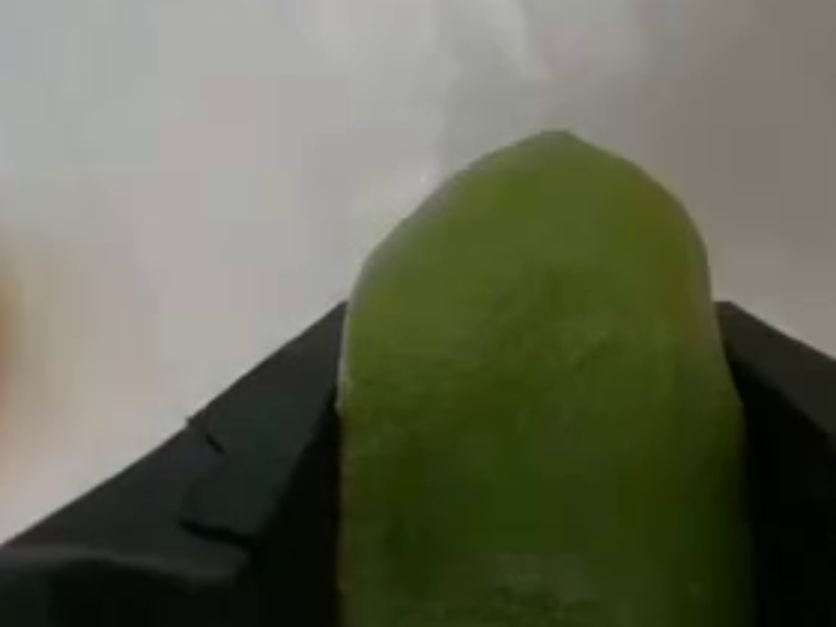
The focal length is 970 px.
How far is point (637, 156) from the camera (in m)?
0.151
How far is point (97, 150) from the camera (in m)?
0.176
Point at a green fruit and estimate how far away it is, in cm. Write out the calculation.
Position in the image: (541, 416)
Endpoints: (341, 426), (741, 426)
Size in pixels = 741 - 341 = 400 px
Real size ≈ 3.4 cm
Distance = focal length * real size / size in pixels = 970 * 3.4 / 400 = 8.2 cm
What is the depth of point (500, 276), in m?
0.084
